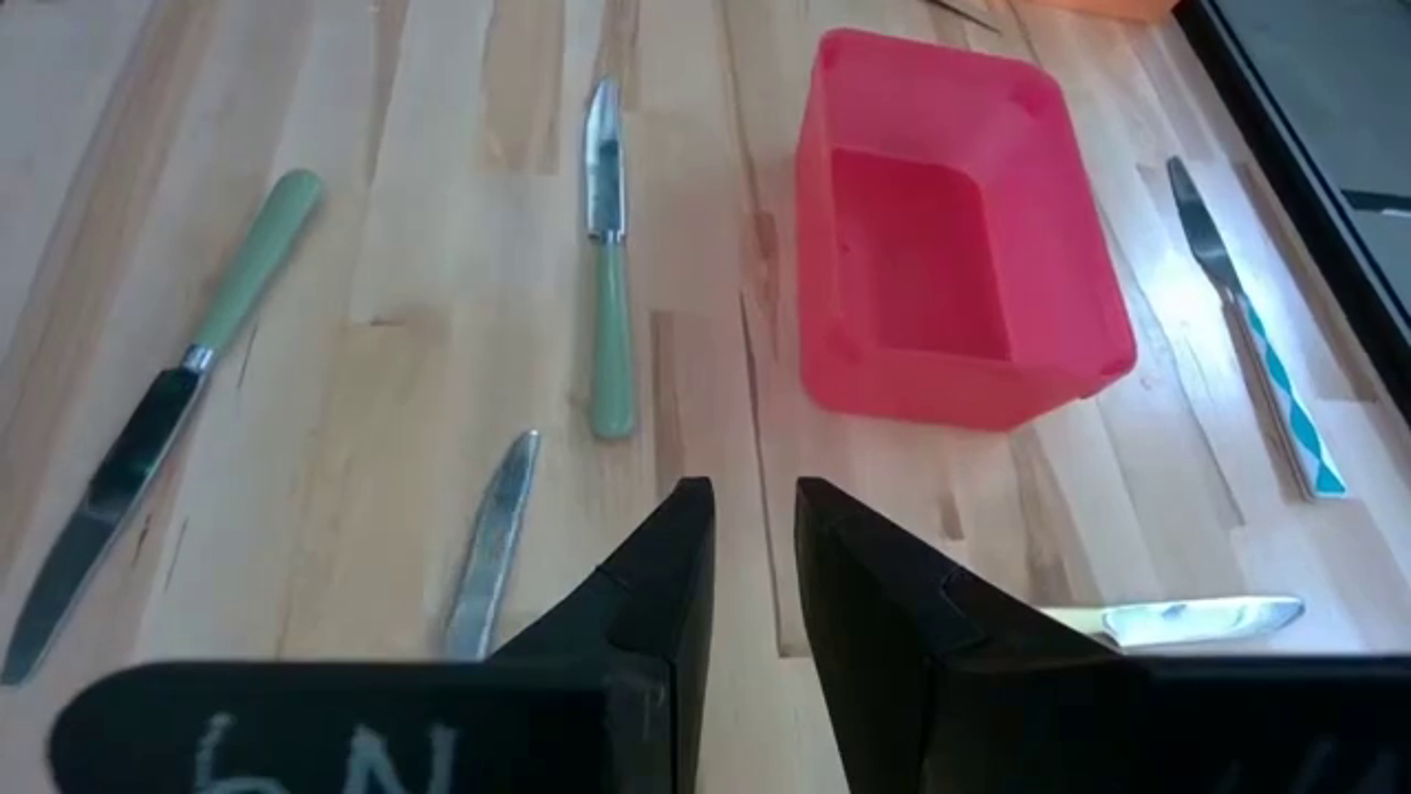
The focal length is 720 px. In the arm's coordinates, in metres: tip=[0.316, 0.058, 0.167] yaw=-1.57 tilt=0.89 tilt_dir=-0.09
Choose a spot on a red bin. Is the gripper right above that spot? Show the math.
Red bin: at (962, 309)
Spot straight below the gripper: (675, 682)
Offset right in the picture ≈ 0.141 m
Offset up in the picture ≈ 0.180 m
Picture right, in the arm's axes = (cos(yaw), sin(yaw)) = (cos(-1.57), sin(-1.57)) = (0.001, -1.000)
Picture up, in the arm's axes = (-sin(yaw), cos(yaw)) = (1.000, 0.001)
Move = offset right × picture right + offset up × picture up = 0.141 × (0.001, -1.000) + 0.180 × (1.000, 0.001) = (0.180, -0.141) m
New position = tip + move = (0.316, 0.058) + (0.180, -0.141) = (0.496, -0.083) m
Length of the move = √(0.180² + (-0.141)²) = 0.229 m
Lined up (within 0.02 m)? 0.229 ≥ 0.02, so no
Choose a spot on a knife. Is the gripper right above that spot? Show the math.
Knife: at (1319, 477)
Spot straight below the gripper: (675, 682)
Offset right in the picture ≈ 0.308 m
Offset up in the picture ≈ 0.098 m
Picture right, in the arm's axes = (cos(yaw), sin(yaw)) = (cos(-1.57), sin(-1.57)) = (0.001, -1.000)
Picture up, in the arm's axes = (-sin(yaw), cos(yaw)) = (1.000, 0.001)
Move = offset right × picture right + offset up × picture up = 0.308 × (0.001, -1.000) + 0.098 × (1.000, 0.001) = (0.098, -0.308) m
New position = tip + move = (0.316, 0.058) + (0.098, -0.308) = (0.414, -0.250) m
Length of the move = √(0.098² + (-0.308)²) = 0.323 m
Lined up (within 0.02 m)? 0.323 ≥ 0.02, so no
